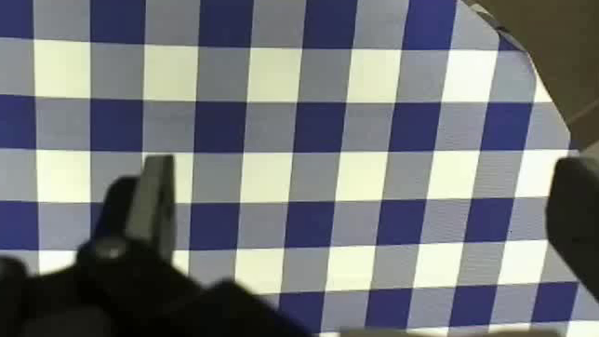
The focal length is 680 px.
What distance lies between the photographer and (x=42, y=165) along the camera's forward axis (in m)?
0.52

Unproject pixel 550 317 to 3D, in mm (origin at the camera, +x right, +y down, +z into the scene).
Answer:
(232, 138, 682)

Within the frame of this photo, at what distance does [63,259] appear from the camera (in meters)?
0.55

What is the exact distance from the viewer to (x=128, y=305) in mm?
103

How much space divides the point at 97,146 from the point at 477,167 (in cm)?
31.9

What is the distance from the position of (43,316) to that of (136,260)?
17mm

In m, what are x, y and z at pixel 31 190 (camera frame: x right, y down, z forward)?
(-0.210, 0.018, 0.521)

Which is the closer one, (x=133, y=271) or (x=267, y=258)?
(x=133, y=271)

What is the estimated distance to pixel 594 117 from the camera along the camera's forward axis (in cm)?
146.3

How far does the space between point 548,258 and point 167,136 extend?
36.6 centimetres

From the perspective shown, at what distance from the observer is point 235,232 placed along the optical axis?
574 mm

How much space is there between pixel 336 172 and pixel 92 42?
0.734 ft

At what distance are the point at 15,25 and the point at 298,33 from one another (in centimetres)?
21.1

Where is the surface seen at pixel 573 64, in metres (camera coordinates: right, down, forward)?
(0.559, -0.216, 1.452)

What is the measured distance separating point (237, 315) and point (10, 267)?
0.04 m

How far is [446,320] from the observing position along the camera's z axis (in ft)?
2.16

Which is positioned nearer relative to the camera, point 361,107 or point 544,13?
point 361,107

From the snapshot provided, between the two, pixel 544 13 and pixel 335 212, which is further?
pixel 544 13

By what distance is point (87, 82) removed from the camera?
499 millimetres

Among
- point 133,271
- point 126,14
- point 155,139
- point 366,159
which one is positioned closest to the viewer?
point 133,271

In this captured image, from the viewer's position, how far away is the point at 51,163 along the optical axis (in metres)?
0.52

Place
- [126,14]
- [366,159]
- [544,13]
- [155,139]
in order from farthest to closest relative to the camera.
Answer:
[544,13] → [366,159] → [155,139] → [126,14]

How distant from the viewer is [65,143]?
513mm
